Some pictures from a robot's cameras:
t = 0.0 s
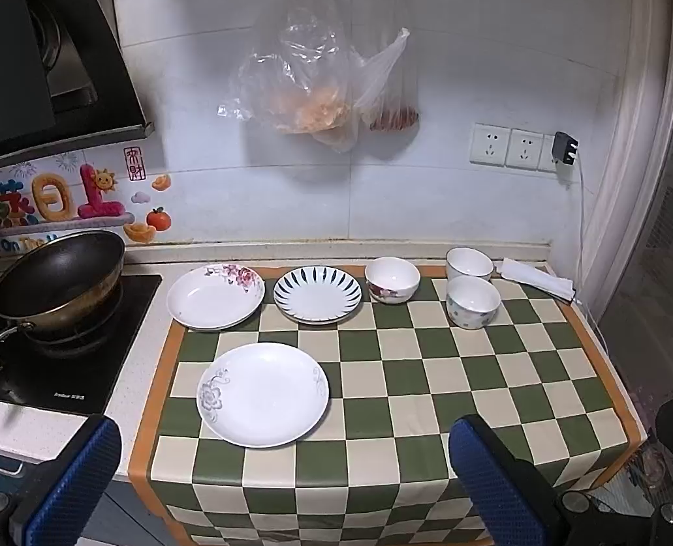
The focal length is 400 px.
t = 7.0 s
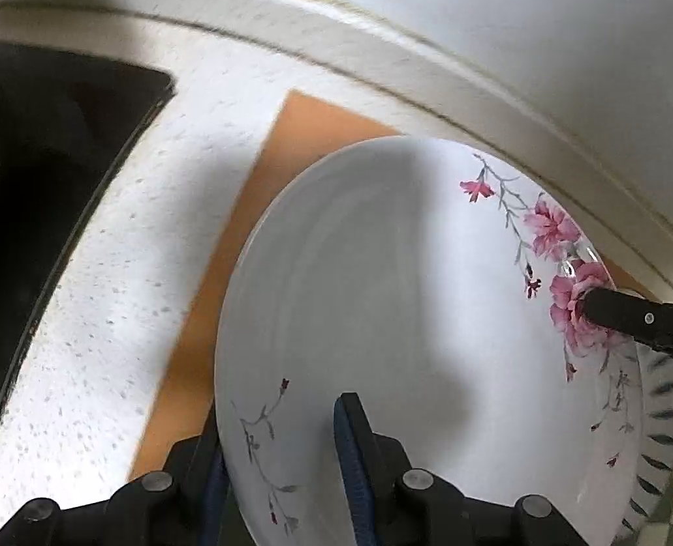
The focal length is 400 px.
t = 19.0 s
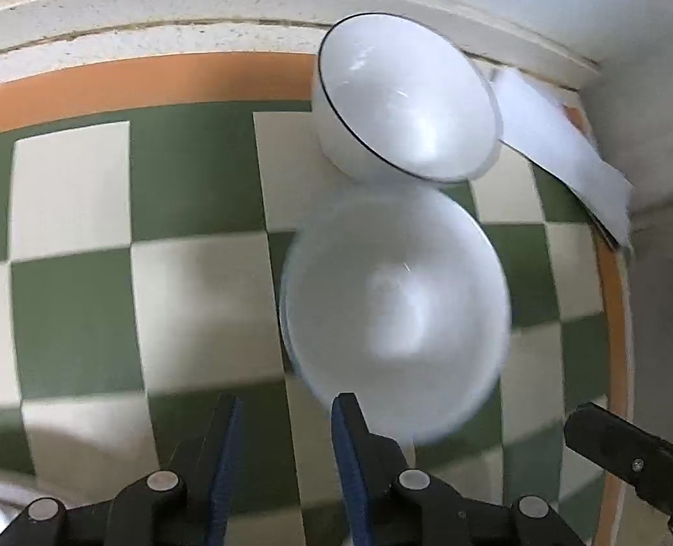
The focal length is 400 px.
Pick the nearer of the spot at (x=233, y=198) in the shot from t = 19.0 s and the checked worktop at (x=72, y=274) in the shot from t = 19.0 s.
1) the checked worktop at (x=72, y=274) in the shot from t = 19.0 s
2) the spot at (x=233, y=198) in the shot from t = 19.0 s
1)
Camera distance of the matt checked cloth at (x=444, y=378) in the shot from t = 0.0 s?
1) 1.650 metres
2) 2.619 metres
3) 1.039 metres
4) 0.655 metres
4)
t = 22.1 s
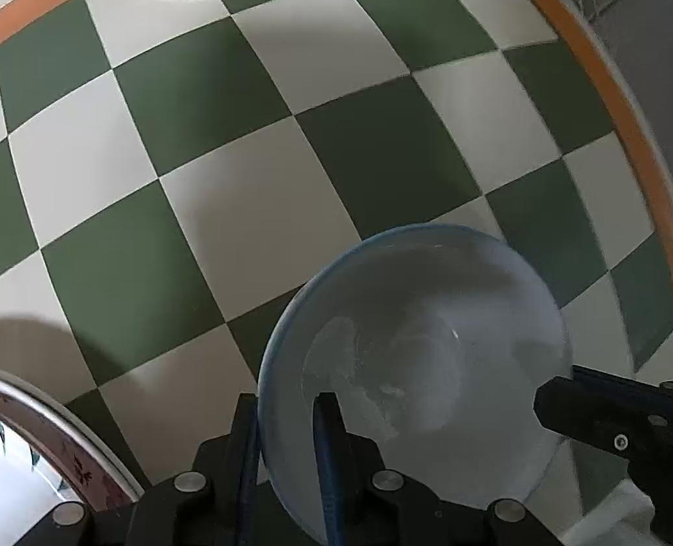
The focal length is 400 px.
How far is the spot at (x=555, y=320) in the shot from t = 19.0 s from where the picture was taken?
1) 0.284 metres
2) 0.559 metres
1)
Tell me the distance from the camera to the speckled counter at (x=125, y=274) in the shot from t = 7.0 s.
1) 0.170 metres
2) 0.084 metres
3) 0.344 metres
1)
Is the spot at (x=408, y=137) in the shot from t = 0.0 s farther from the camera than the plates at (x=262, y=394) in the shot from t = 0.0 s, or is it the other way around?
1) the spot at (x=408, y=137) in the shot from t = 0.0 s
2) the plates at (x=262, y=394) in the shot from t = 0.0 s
1)
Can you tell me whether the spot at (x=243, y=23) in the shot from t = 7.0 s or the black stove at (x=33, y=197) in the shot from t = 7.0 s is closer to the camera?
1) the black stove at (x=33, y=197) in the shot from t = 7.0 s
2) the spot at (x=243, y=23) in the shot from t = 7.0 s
1)
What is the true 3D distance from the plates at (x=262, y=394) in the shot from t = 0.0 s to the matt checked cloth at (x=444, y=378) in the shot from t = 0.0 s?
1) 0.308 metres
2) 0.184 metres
1)
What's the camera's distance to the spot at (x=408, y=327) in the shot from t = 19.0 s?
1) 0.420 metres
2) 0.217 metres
2)
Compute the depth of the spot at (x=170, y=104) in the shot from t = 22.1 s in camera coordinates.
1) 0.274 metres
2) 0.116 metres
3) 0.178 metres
3)
